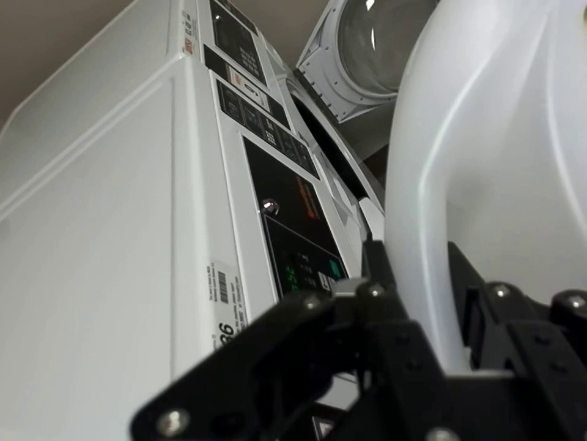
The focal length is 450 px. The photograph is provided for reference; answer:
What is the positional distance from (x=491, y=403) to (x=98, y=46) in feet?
4.182

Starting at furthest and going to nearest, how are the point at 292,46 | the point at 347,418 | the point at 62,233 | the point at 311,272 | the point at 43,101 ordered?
the point at 292,46, the point at 43,101, the point at 62,233, the point at 311,272, the point at 347,418

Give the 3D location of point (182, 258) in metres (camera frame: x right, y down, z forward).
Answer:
(-0.087, 0.030, 0.364)

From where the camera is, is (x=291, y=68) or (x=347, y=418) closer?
(x=347, y=418)

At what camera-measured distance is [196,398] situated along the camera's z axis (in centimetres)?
8.8

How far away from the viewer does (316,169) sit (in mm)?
719

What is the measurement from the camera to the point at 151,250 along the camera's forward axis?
1.314 feet

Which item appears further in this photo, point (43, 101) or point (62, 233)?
point (43, 101)

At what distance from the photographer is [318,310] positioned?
0.116 metres

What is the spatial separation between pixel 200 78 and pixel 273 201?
0.768 ft

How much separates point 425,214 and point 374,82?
1.297 metres

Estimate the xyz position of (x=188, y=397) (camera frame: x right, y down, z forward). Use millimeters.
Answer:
(-20, 34, 88)

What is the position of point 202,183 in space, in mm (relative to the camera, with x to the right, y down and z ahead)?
(-85, -35, 430)

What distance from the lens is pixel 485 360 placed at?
114mm

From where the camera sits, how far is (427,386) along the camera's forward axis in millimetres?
81

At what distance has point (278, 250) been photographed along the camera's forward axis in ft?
1.460

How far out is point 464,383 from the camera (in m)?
0.091

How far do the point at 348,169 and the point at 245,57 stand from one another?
47.9cm

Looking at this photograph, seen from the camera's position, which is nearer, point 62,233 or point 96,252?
point 96,252

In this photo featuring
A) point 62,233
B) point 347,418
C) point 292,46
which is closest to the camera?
point 347,418

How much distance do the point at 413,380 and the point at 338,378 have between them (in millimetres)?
316

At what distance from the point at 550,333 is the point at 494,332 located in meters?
0.013

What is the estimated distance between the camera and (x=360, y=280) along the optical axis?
0.455ft
